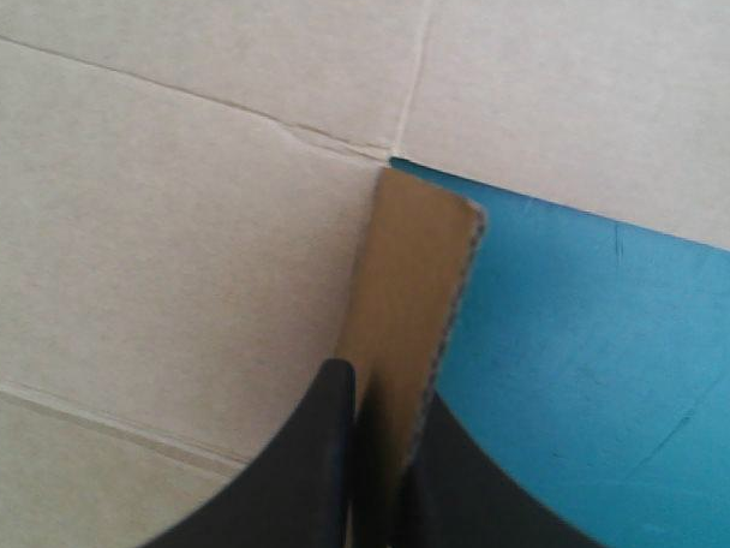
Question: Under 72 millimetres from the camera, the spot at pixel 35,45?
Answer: No

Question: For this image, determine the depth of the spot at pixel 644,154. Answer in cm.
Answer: 14.9 centimetres

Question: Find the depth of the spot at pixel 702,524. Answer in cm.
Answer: 17.5 centimetres

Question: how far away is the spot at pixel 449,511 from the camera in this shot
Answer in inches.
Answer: 2.8 inches

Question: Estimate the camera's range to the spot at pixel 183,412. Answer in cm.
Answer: 18.5 centimetres

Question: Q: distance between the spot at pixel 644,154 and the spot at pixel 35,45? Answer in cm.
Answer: 16.3 centimetres

